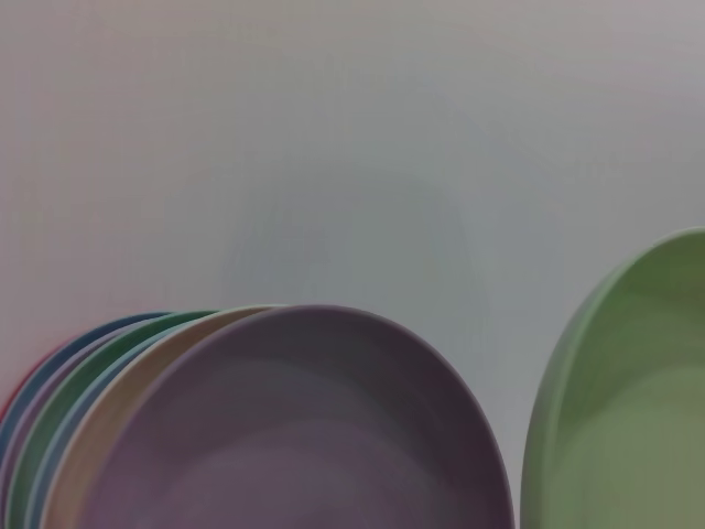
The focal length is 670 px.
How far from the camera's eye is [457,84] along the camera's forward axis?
0.532 m

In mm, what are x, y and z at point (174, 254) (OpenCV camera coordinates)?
(-113, -9, 447)

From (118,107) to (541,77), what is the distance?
13.20 inches

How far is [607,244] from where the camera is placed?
1.883 ft

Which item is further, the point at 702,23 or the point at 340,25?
the point at 702,23

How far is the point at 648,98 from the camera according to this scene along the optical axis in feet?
1.961

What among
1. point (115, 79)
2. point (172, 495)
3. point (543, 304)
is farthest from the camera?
point (543, 304)

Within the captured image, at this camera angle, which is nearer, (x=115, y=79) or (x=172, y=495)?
(x=172, y=495)

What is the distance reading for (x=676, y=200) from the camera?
0.605m

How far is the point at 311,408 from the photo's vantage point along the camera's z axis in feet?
0.978

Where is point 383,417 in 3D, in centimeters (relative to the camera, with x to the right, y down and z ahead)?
(1.8, 6.9, 31.1)

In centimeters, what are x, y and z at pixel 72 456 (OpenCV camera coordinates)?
(-10.1, 7.0, 25.1)

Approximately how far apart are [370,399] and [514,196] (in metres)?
0.293

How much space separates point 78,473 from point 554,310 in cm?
40.6

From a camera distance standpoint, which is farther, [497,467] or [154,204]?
[154,204]

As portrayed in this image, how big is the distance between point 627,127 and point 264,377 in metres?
0.447

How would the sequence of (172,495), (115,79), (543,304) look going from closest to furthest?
(172,495)
(115,79)
(543,304)

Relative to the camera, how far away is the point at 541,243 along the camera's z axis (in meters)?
0.550

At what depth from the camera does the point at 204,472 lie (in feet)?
0.896

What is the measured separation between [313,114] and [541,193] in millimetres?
201

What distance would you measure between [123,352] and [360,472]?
0.127 metres

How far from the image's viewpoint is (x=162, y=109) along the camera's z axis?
0.454 m

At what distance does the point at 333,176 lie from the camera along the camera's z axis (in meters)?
0.492
